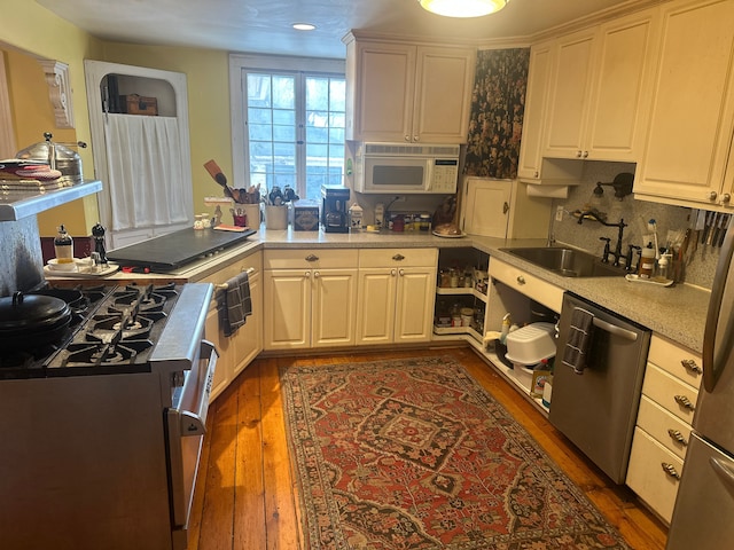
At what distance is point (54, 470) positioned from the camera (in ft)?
4.83

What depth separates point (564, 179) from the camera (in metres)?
3.36

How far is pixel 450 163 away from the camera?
3.72m

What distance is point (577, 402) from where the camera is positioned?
2.49m

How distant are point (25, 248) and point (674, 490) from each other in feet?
9.22

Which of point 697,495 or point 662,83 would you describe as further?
point 662,83

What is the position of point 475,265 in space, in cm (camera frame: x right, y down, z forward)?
(87, -8, 402)

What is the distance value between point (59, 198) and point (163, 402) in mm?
800

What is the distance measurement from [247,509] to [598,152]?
2.58 meters

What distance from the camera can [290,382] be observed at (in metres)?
3.29

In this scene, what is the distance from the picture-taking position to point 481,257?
3910mm

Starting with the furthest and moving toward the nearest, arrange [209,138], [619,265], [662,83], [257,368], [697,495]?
1. [209,138]
2. [257,368]
3. [619,265]
4. [662,83]
5. [697,495]

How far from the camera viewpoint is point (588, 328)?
7.68 feet

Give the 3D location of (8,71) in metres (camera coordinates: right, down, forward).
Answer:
(-2.32, -1.32, 3.22)

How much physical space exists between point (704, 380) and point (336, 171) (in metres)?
3.76

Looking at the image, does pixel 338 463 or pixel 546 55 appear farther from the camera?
pixel 546 55

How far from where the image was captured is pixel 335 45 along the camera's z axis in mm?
3916

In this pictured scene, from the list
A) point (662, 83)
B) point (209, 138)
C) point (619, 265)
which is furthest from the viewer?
point (209, 138)

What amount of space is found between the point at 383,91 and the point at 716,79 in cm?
203

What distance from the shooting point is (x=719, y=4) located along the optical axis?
2061 mm

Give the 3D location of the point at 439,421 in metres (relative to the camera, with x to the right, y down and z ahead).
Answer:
(0.42, 0.85, 2.88)

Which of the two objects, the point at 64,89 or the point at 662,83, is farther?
the point at 64,89

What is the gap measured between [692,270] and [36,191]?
2.92 meters
